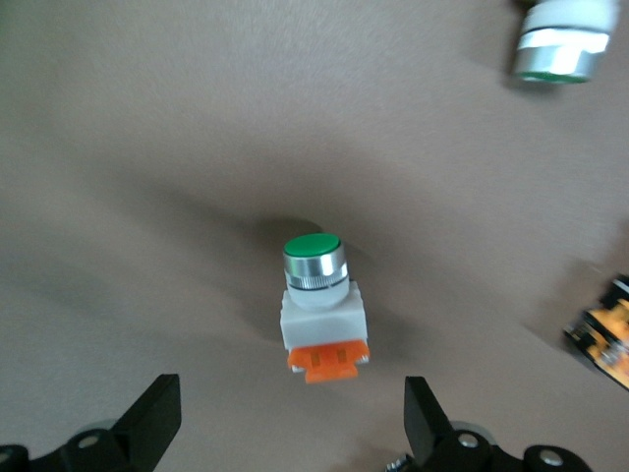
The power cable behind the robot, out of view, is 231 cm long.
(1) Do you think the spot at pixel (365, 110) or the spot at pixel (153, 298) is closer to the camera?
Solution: Between the spot at pixel (365, 110) and the spot at pixel (153, 298), the one that comes first in depth is the spot at pixel (365, 110).
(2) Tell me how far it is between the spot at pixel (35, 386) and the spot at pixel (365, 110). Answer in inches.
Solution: Measured in 3D, the distance from the spot at pixel (35, 386) to the spot at pixel (365, 110) is 9 inches.
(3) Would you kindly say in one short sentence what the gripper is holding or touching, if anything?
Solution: The gripper isn't holding anything; its black fingers are open and empty.
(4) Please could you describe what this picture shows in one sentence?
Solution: Two black gripper fingers reach in from the bottom edge over a plain greyish-beige surface, with a green-topped white and silver button with an orange part in the middle, a similar item at the top right and an orange and black component at the right edge.
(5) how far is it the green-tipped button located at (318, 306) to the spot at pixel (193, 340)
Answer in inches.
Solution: The Euclidean distance from the green-tipped button located at (318, 306) to the spot at pixel (193, 340) measures 3 inches.
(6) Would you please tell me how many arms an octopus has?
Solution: Eight arms
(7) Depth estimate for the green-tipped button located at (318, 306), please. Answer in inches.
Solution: Relative to the camera, the green-tipped button located at (318, 306) sits at a depth of 6 inches.
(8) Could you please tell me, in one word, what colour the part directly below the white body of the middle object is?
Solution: Orange
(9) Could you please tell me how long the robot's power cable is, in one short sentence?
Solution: The power cable is 231 cm long.
